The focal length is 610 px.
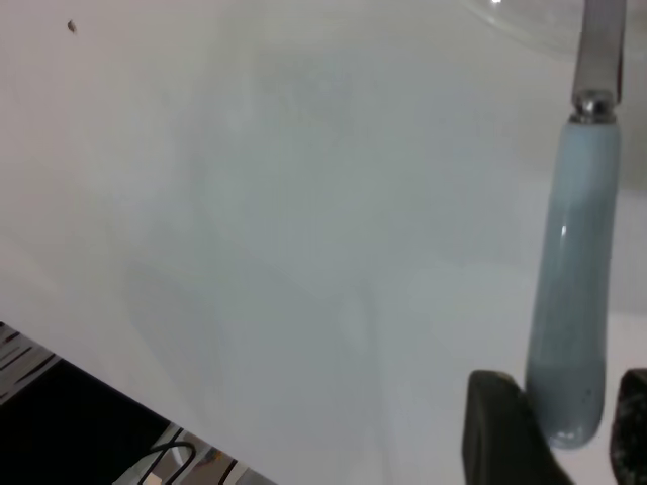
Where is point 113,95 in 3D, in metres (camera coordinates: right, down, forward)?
(-0.075, -0.056, 0.226)

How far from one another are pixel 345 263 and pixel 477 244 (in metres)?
0.050

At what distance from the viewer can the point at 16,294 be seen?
412 mm

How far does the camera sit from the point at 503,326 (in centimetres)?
17.9

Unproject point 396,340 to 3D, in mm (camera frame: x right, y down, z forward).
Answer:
(27, 31, 211)

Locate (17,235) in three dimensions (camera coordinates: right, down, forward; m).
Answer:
(-0.172, -0.007, 0.354)

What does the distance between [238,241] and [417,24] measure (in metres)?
0.115

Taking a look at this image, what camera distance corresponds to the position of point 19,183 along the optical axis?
1.027 ft

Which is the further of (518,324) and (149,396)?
(149,396)

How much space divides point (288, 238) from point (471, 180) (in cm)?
7.6

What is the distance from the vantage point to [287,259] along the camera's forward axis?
0.724 ft

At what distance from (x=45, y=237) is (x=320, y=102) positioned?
8.69 inches

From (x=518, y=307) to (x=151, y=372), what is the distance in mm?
242

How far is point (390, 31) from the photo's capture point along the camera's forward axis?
14.8cm

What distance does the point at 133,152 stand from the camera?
9.41 inches

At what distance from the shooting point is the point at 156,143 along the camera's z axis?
0.747 feet

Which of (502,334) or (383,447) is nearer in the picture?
(502,334)

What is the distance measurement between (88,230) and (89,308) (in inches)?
2.83

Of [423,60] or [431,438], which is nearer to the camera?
[423,60]

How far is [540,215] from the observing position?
152 mm

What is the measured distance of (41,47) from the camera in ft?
0.770

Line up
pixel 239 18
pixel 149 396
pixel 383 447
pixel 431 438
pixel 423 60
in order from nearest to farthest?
pixel 423 60 → pixel 239 18 → pixel 431 438 → pixel 383 447 → pixel 149 396

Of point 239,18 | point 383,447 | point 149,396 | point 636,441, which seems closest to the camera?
point 636,441
